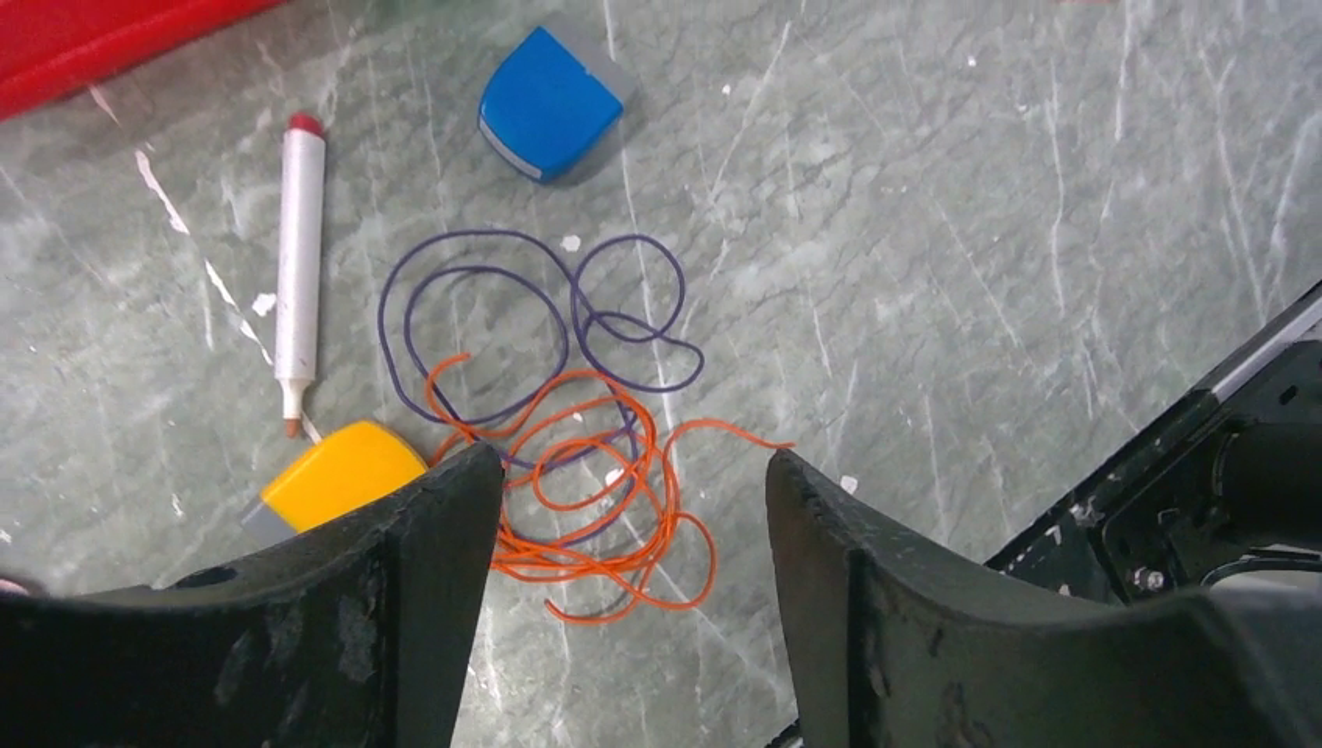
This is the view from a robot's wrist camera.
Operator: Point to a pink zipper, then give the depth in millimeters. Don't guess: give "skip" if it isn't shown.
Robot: skip
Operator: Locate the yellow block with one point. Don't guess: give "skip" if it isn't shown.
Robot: 339,472
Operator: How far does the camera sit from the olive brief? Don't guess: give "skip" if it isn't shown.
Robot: skip
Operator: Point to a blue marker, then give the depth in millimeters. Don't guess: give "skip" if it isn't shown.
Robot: skip
